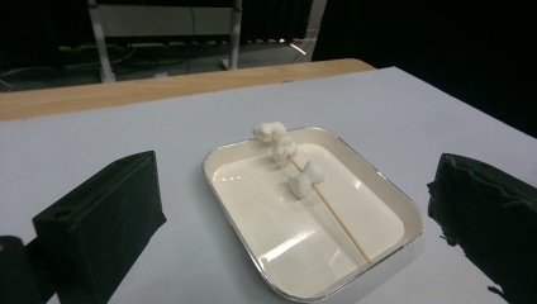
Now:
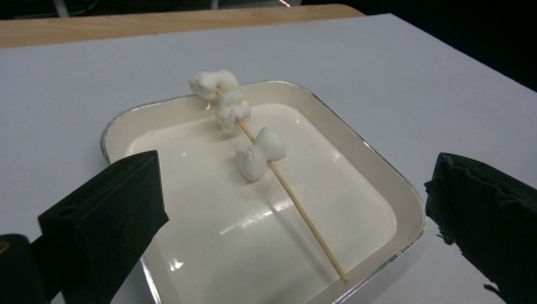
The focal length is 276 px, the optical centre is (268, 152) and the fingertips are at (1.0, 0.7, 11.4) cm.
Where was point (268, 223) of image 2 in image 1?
[313, 226]
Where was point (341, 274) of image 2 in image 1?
[367, 259]
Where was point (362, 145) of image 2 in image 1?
[377, 174]
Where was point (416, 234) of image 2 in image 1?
[417, 234]
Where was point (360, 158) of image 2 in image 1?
[375, 184]
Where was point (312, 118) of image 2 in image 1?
[337, 154]
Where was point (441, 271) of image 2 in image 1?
[438, 262]
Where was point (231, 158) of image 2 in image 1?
[284, 183]
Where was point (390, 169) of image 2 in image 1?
[397, 190]
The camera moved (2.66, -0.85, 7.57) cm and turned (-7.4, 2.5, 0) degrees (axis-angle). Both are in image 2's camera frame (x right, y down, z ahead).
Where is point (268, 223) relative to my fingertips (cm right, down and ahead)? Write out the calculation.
In image 1: (313, 226)
Lens distortion: small
With the camera's turn undone = (313, 226) rotated by (7.4, -2.5, 0) degrees = (300, 189)
Shift in y = 189 - 223 = -34 px
Pixels from centre = 189 - 152 = 37 px
Depth = (focal length * move down - pixels from centre * move ahead) / shift = (276 * (-0.85) - 37 * 7.57) / (-34) = (-234.6 - 280.09) / (-34) = -514.69 / (-34) = 15.1 cm
Right of the camera = (x - centre x) * depth / focal length = (268 - 268) * 15.1 / 276 = 0.0 cm
Down from the camera = (y - centre y) * depth / focal length = (223 - 152) * 15.1 / 276 = 3.9 cm
From the fingertips = (right, down, depth) - fingertips = (0.0, 3.9, 15.1) - (1.0, 0.7, 11.4) = (-1.0, 3.2, 3.7) cm
If I closed now, would that point be between the fingertips? no
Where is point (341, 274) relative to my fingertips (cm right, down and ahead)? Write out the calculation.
In image 1: (367, 259)
Lens distortion: small
With the camera's turn undone = (367, 259) rotated by (7.4, -2.5, 0) degrees = (350, 219)
Shift in y = 219 - 274 = -55 px
Pixels from centre = 219 - 152 = 67 px
Depth = (focal length * move down - pixels from centre * move ahead) / shift = (276 * (-0.85) - 67 * 7.57) / (-55) = (-234.6 - 507.19) / (-55) = -741.79 / (-55) = 13.5 cm
Right of the camera = (x - centre x) * depth / focal length = (341 - 268) * 13.5 / 276 = 3.6 cm
Down from the camera = (y - centre y) * depth / focal length = (274 - 152) * 13.5 / 276 = 6.0 cm
From the fingertips = (right, down, depth) - fingertips = (3.6, 6.0, 13.5) - (1.0, 0.7, 11.4) = (2.6, 5.3, 2.1) cm
If I closed now, would that point be between the fingertips? no
